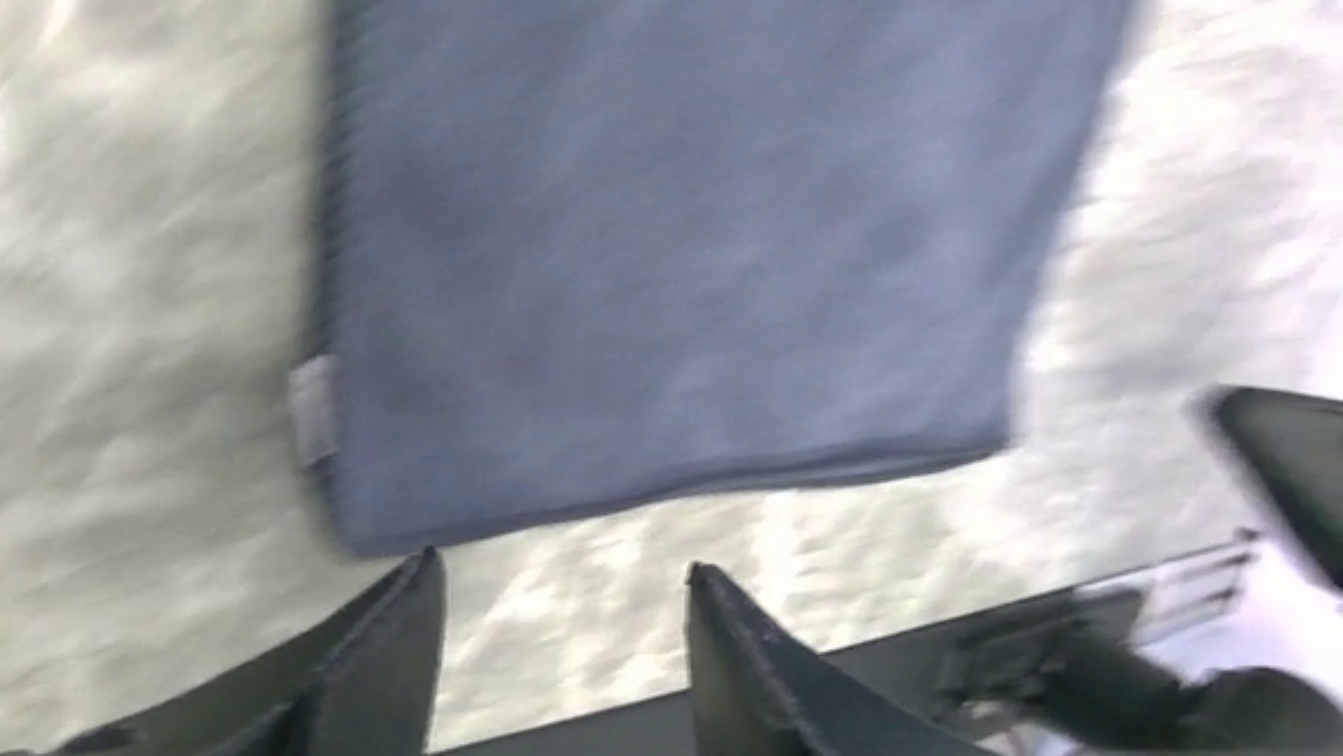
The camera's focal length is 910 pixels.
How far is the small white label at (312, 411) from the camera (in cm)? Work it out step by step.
Actual span ~ 2.6 cm
Opposite edges: (311, 359), (314, 463)
Span in pixels = sqrt((314 - 311)**2 + (463 - 359)**2) = 104 px
Depth = focal length * actual span / span in pixels = 910 * 2.6 / 104 = 22.8 cm
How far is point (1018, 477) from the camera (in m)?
0.425
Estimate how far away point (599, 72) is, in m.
0.215
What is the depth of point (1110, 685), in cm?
46.7
